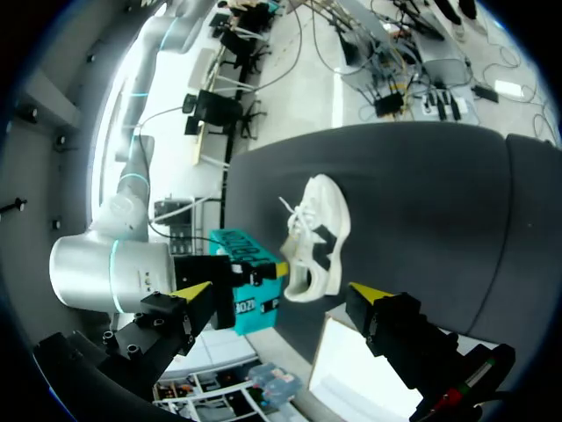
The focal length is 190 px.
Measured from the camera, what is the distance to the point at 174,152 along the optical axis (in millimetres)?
2624

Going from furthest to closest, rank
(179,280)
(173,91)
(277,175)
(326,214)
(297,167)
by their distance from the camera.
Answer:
(173,91) → (277,175) → (297,167) → (326,214) → (179,280)

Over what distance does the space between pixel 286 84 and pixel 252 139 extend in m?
0.936

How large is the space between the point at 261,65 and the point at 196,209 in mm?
2833

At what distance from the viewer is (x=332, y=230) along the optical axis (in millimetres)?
380

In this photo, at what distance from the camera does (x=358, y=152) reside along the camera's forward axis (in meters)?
0.362

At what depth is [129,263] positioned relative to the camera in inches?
6.01

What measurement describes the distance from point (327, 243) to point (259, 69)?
3402 millimetres

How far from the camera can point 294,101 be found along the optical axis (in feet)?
5.707

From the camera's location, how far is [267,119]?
7.194 feet

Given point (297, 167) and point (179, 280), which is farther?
point (297, 167)

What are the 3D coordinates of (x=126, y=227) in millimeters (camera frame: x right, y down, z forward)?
(-230, 16, 201)

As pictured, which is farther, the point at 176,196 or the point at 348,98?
the point at 176,196

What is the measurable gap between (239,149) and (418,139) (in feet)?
9.885

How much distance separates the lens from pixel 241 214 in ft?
2.927

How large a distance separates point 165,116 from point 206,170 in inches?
51.24

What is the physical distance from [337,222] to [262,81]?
2.934 metres

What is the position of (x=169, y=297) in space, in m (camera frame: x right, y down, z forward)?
(-0.058, 0.042, 0.076)

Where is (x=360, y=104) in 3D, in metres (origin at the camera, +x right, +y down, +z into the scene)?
(0.536, -0.771, 1.025)

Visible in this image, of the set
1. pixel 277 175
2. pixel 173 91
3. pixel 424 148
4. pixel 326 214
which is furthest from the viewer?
pixel 173 91

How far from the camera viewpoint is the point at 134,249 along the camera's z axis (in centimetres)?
16.8

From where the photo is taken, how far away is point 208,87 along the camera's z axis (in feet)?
7.823

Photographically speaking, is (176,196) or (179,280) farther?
(176,196)
